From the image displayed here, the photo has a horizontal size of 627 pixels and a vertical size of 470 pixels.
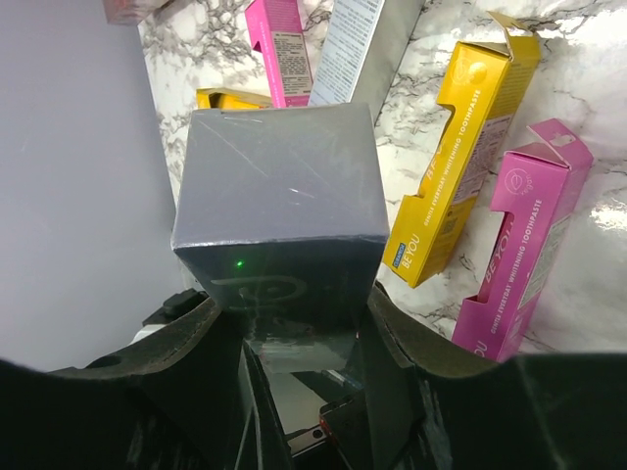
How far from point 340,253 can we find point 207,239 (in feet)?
0.09

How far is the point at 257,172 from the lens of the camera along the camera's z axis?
86 mm

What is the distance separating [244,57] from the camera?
1.397 ft

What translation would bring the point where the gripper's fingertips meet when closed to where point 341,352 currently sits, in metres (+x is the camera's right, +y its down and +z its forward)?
(0.017, 0.028, 0.011)

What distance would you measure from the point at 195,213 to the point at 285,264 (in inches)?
0.88

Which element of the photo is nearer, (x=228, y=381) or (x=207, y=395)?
(x=207, y=395)

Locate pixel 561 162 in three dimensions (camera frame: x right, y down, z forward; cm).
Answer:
(11.7, -3.6, 18.1)

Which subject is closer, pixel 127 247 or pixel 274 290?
pixel 274 290

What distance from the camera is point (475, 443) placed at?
0.05m

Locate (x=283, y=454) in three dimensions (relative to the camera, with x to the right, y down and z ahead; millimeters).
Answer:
(-14, 92, 160)

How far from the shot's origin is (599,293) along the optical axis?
0.21 m

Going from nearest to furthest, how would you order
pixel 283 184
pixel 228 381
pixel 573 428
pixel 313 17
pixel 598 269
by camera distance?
pixel 573 428 → pixel 283 184 → pixel 228 381 → pixel 598 269 → pixel 313 17

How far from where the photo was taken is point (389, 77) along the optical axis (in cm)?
27.8

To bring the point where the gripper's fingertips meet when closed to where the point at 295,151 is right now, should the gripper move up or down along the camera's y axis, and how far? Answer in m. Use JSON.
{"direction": "up", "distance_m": 0.039}

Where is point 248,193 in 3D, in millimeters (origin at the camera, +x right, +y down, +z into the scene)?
(-15, -9, 83)

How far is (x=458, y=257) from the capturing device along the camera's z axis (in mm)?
281

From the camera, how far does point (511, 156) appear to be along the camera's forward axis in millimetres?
196

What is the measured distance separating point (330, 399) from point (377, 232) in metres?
0.46

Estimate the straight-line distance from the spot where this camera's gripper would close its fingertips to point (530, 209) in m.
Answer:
0.13

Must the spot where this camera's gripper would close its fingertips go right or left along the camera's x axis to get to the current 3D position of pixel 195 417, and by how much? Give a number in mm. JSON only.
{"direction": "left", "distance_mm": 20}

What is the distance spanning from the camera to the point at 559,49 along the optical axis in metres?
0.20

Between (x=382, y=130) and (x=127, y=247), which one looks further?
(x=127, y=247)

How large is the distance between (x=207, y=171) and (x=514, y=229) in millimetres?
177

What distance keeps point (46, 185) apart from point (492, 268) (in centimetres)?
70.8

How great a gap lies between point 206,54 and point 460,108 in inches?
15.45

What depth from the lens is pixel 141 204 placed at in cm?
75.4

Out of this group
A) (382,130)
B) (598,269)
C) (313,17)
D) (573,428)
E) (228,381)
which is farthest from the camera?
(313,17)
